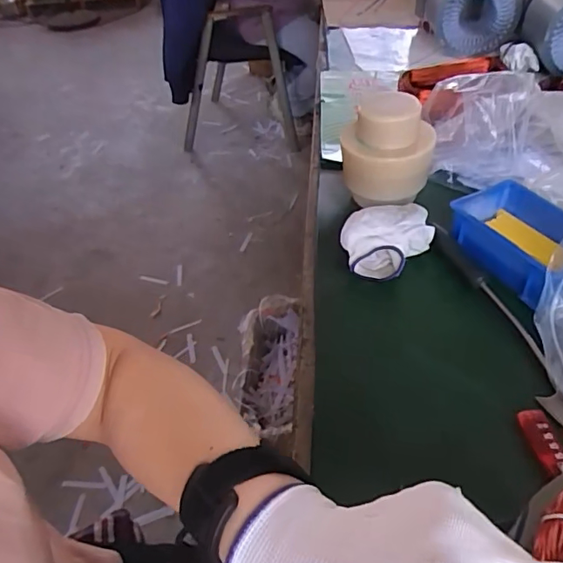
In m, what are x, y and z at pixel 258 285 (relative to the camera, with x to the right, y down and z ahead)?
(-0.076, 0.013, 1.644)

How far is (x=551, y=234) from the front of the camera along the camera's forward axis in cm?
56.8

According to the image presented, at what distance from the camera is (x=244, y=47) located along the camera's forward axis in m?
2.233

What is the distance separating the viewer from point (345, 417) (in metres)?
0.436

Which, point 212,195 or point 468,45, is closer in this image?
point 468,45

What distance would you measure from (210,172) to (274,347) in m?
1.332

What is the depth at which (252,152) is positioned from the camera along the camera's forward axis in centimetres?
252.3

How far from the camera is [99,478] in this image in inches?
49.24

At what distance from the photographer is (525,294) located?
51.8cm

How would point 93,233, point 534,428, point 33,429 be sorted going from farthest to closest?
point 93,233 → point 534,428 → point 33,429

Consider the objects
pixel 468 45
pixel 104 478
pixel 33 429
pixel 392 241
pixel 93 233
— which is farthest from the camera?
pixel 93 233

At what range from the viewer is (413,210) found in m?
0.589

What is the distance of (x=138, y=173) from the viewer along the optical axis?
7.816ft

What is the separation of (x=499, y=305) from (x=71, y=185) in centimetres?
227.3

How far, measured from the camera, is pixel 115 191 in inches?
89.04

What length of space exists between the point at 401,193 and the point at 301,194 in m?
1.614

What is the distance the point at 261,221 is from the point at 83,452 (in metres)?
1.113

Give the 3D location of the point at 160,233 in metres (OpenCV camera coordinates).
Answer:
(-0.490, -0.196, 2.020)

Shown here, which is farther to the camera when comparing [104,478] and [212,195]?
[212,195]

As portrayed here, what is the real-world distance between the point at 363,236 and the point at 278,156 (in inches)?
78.49

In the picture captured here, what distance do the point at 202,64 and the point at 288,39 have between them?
41.9 centimetres

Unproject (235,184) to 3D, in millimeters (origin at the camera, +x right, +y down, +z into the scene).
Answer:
(-209, -444, 2274)

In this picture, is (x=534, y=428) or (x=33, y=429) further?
(x=534, y=428)
